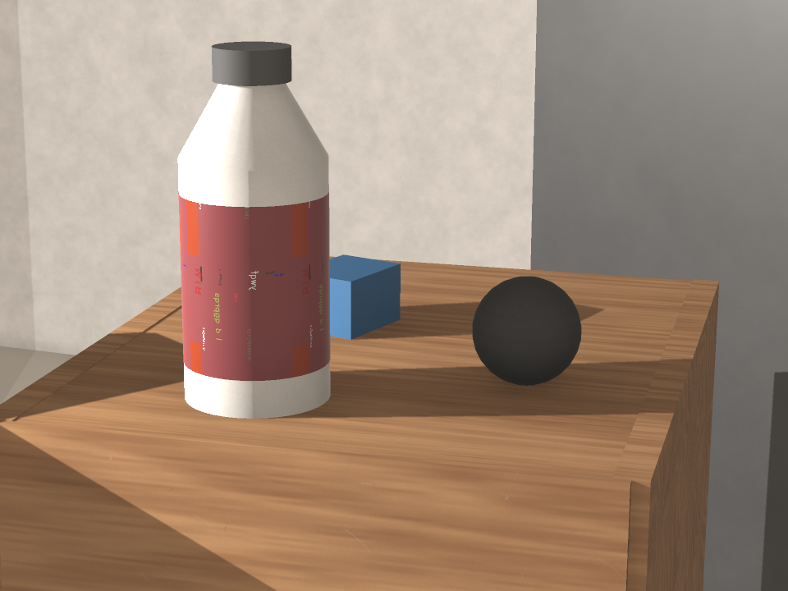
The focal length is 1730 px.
**Question:** The ball at pixel <526, 330> is how far from the camera?
**Answer:** 26.6 inches

**Question:** The block at pixel <363, 295> is how far from the camera?
**Answer:** 30.1 inches

**Question:** The bottle at pixel <254, 244> is how far from the camera?
**Answer:** 25.3 inches

**Question:** The spot at <497, 93> is how far from the camera?
**Answer:** 153.6 inches

**Question:** The spot at <701, 574> is how far from the camera?
**Answer:** 34.9 inches

**Question:** The spot at <441, 449> is how far from the camera?
**Answer:** 24.7 inches

**Question:** Camera-to-spot at <145, 449> range?
**Answer:** 25.2 inches

**Question:** Tell me the distance from the camera to the spot at <341, 144>.
**Answer:** 160.1 inches

